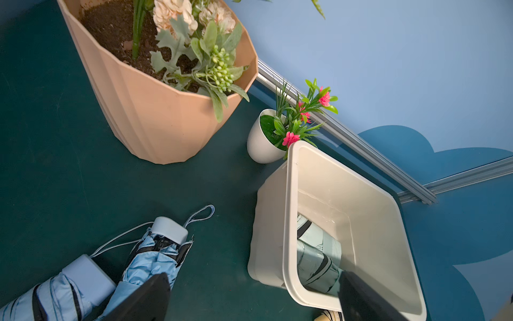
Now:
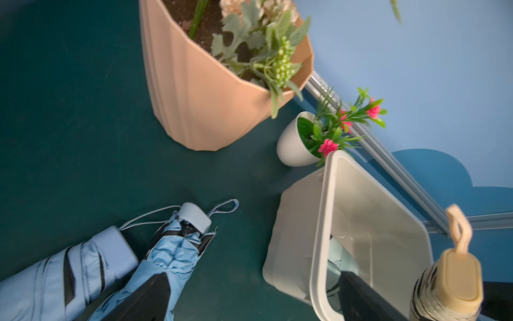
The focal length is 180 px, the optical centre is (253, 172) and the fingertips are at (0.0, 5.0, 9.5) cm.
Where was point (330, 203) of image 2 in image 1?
[296, 191]
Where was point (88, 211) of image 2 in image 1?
[55, 245]
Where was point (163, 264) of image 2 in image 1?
[139, 281]
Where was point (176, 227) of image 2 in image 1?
[149, 243]
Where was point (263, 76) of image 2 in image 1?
[206, 84]
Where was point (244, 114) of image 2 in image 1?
[197, 123]
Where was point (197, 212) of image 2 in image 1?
[171, 225]
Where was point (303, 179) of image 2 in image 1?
[273, 174]
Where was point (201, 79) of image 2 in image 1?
[144, 97]
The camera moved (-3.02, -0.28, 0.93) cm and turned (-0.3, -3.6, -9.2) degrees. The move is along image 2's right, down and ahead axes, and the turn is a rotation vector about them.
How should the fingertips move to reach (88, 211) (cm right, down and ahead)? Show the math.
Match in image 1: (55, 245)
Lens distortion: small
Without the rotation = (55, 245) rotated by (0.3, 3.6, 9.2) degrees = (70, 210)
Shift in x = 70 − 88 = -18 px
Pixels from centre = 70 − 253 = -183 px
Depth = (focal length × move right − pixels from centre × move ahead) / shift = (180 × (-3.02) − (-183) × 0.93) / (-18) = (-543.6 − (-170.19)) / (-18) = -373.41 / (-18) = 20.7 cm
Right of the camera ≈ -19.0 cm
Down from the camera ≈ 4.2 cm
Offset = (right, down, depth) − fingertips = (-19.0, 4.2, 20.7) − (0.0, 5.0, 9.5) = (-19.0, -0.8, 11.2) cm
Would the fingertips close on that exact spot? no
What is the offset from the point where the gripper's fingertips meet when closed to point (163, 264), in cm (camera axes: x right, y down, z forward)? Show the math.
Match in image 1: (139, 281)
Lens distortion: small
Without the rotation = (139, 281) rotated by (0.3, 3.6, 9.2) degrees = (140, 258)
Shift in x = 140 − 163 = -23 px
Pixels from centre = 140 − 253 = -113 px
Depth = (focal length × move right − pixels from centre × move ahead) / shift = (180 × (-3.02) − (-113) × 0.93) / (-23) = (-543.6 − (-105.09)) / (-23) = -438.51 / (-23) = 19.1 cm
Right of the camera ≈ -9.6 cm
Down from the camera ≈ 9.0 cm
Offset = (right, down, depth) − fingertips = (-9.6, 9.0, 19.1) − (0.0, 5.0, 9.5) = (-9.6, 4.0, 9.6) cm
Would the fingertips close on that exact spot? no
